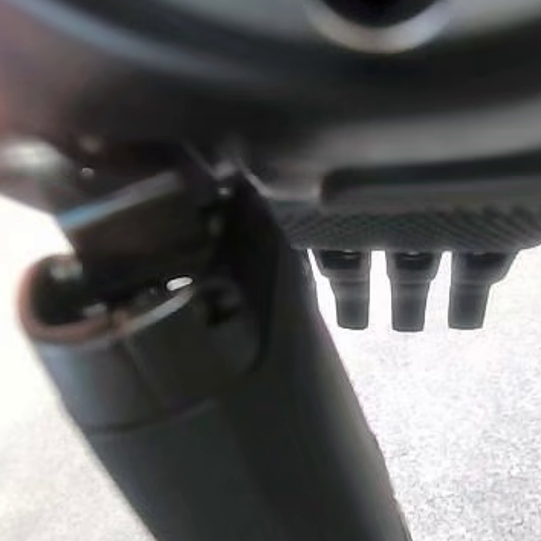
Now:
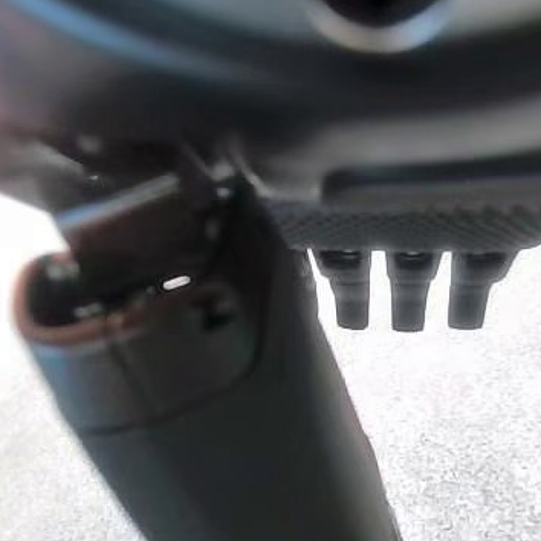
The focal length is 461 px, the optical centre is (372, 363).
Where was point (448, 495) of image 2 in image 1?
[517, 490]
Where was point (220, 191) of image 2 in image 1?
on the gripper
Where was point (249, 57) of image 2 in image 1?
on the gripper
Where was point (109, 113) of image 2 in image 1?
on the gripper
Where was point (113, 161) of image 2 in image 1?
on the gripper
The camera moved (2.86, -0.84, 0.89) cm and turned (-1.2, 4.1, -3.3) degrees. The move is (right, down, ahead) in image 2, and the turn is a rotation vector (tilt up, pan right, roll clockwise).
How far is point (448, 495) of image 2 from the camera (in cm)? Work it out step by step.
In image 1: (517, 490)
Lens distortion: small
Corrected for the turn = (517, 490) rotated by (1.2, -4.1, 3.3) degrees = (474, 484)
Parallax in x = 474 − 448 = 26 px
Pixels from centre = 474 − 372 = 102 px
Depth = (focal length × move right − pixels from centre × move ahead) / parallax = (461 × 2.86 − 102 × 0.89) / 26 = (1318.46 − 90.78) / 26 = 1227.68 / 26 = 47.2 cm
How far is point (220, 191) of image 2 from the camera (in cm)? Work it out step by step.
In image 1: it moves with the camera, so can't triangulate
Estimated depth ≈ 5.8 cm
